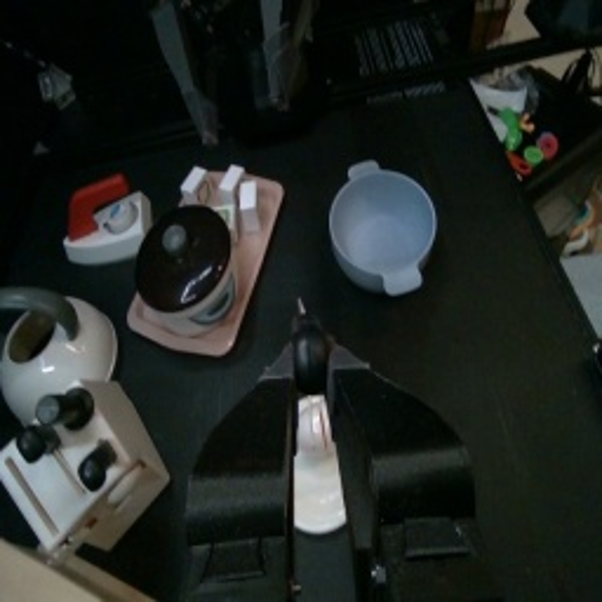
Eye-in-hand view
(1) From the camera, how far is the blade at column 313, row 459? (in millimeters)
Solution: around 355 mm
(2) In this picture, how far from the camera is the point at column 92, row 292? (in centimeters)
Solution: around 49.6 cm
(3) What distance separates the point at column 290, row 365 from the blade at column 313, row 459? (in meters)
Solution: around 0.255 m
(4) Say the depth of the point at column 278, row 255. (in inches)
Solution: around 19.2 in
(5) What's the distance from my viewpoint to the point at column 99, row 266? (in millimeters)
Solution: around 516 mm
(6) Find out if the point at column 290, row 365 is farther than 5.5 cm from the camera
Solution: yes
